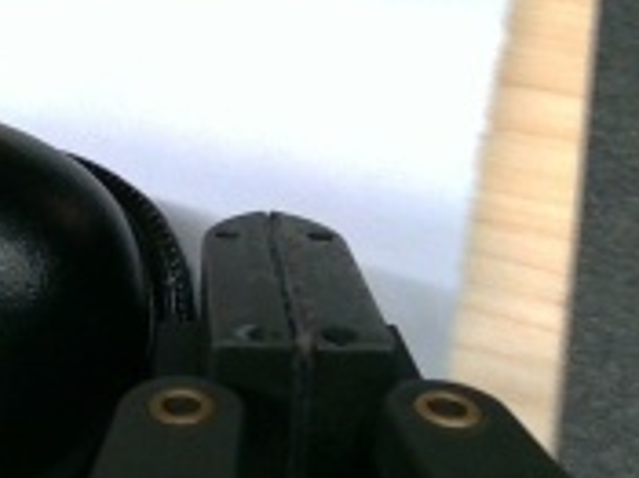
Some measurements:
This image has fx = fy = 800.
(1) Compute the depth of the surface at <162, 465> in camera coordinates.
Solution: approx. 6.3 centimetres
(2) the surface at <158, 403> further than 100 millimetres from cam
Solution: no
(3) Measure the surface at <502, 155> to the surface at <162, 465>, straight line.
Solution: approx. 13.7 centimetres
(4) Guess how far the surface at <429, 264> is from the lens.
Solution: approx. 15.1 centimetres
